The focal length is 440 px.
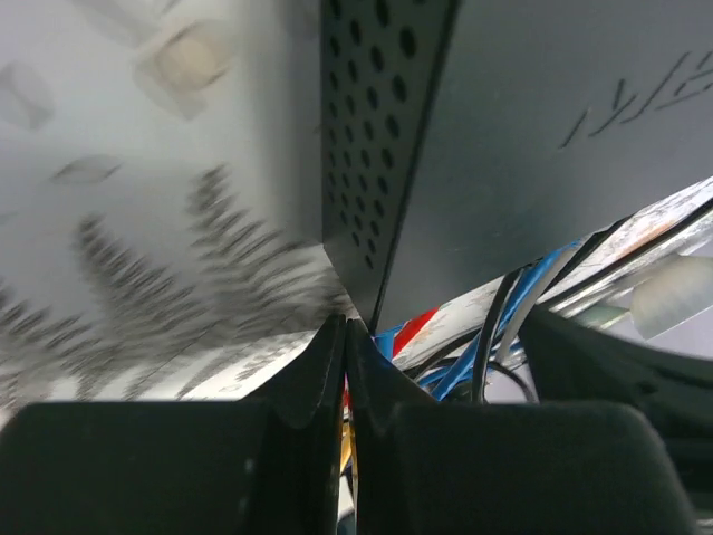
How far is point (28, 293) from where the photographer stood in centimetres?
7.0

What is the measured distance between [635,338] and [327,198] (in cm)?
55.3

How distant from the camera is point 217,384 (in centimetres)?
14.9

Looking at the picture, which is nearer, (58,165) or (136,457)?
(136,457)

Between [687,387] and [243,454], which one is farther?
[687,387]

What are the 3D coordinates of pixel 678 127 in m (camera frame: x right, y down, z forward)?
(0.056, -0.024, 0.076)

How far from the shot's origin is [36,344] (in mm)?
83

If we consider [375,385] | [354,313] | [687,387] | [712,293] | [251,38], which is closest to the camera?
[251,38]

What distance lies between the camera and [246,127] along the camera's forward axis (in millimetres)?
64

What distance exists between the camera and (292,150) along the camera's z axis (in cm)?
7.3

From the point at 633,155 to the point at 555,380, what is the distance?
20.0cm

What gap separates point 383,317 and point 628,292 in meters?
0.54

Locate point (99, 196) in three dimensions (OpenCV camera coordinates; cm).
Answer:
(-3.7, -1.0, 6.2)

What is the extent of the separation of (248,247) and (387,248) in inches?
1.35

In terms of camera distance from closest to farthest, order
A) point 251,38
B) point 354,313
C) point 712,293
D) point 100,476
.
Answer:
1. point 100,476
2. point 251,38
3. point 354,313
4. point 712,293

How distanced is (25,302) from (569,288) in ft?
1.21

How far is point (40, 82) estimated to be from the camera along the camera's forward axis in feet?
0.15

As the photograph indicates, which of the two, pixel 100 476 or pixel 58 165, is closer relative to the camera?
pixel 100 476

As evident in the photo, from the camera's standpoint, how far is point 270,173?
7.5cm

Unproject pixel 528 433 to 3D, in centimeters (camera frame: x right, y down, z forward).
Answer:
(1.3, 1.2, 3.2)

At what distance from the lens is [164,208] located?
70 mm

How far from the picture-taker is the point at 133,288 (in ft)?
0.27

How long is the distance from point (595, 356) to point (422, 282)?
186 millimetres
